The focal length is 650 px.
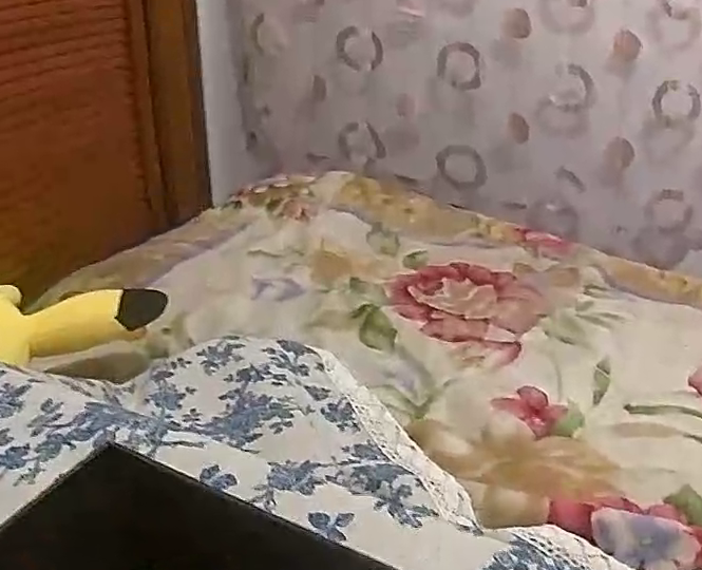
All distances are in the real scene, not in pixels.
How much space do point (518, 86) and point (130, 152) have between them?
1.179m

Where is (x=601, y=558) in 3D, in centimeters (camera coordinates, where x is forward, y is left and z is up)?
(53.4, -24.1, -23.8)

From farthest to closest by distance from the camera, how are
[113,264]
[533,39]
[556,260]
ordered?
[533,39] → [556,260] → [113,264]

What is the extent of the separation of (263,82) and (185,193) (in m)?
0.838

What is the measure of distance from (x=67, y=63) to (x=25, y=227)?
0.997 ft

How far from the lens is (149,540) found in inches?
7.84

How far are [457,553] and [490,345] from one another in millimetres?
722

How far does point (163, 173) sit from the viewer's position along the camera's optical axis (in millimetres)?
1335

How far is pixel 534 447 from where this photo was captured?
2.330 ft

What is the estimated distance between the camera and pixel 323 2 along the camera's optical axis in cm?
198.9

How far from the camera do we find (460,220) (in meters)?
1.351

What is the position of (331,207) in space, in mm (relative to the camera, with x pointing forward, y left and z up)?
(1315, 36, 157)

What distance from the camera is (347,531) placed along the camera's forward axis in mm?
236

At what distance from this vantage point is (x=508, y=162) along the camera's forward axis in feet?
6.463

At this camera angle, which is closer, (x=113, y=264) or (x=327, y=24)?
(x=113, y=264)

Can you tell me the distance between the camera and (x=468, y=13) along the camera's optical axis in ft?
6.020

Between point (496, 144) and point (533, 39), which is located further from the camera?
point (496, 144)
